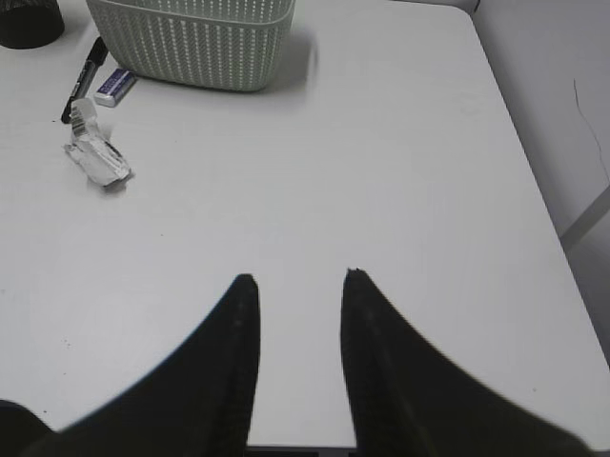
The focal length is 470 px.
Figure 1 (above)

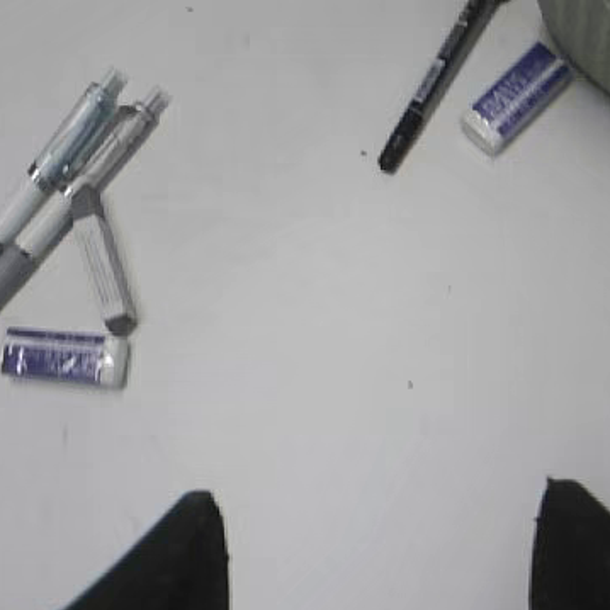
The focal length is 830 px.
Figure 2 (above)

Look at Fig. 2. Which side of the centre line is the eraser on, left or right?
right
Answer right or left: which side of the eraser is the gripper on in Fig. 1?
right
